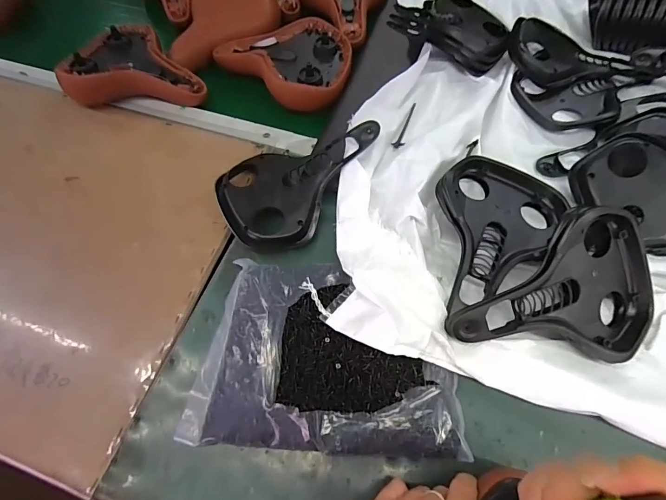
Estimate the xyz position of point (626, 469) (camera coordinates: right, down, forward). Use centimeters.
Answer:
(14.8, 11.1, 18.5)

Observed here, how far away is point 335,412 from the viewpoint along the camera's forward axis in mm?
394

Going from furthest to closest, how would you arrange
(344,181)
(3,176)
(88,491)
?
1. (3,176)
2. (344,181)
3. (88,491)

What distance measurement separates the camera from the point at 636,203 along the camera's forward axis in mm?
475

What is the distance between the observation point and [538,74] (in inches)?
23.95

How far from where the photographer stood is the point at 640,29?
1.991ft

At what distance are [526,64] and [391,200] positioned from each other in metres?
0.354

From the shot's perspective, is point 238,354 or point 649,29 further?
point 649,29

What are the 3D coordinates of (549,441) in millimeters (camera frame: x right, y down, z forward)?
(235, 208, 400)

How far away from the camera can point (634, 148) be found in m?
0.496

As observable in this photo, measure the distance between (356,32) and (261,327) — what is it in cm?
60.0

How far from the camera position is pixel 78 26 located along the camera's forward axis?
92.9cm

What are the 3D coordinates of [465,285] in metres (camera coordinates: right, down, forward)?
(0.174, 0.047, 0.486)

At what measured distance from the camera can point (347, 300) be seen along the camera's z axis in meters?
0.429

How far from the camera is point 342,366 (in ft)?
1.396

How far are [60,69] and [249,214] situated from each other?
440 mm

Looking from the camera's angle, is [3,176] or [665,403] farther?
[3,176]

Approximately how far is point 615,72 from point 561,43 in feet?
0.346

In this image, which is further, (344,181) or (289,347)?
(344,181)

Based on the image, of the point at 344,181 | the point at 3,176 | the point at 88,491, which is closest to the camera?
the point at 88,491

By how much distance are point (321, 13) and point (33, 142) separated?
58.8cm

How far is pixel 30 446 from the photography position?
0.395m

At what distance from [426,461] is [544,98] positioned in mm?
586
